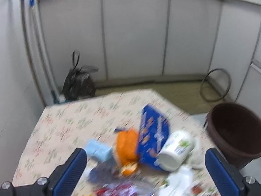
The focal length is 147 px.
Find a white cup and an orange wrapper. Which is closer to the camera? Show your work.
White cup: at (175, 152), depth ≈ 28.3 cm
Orange wrapper: at (127, 145), depth ≈ 33.5 cm
Comparison: 28.3 < 33.5
Answer: white cup
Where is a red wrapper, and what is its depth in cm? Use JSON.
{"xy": [113, 195], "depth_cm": 24.1}
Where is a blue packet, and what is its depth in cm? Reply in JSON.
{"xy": [154, 131], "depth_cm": 36.2}
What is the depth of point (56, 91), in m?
0.89
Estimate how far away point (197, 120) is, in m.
0.82
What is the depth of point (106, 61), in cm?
88.7
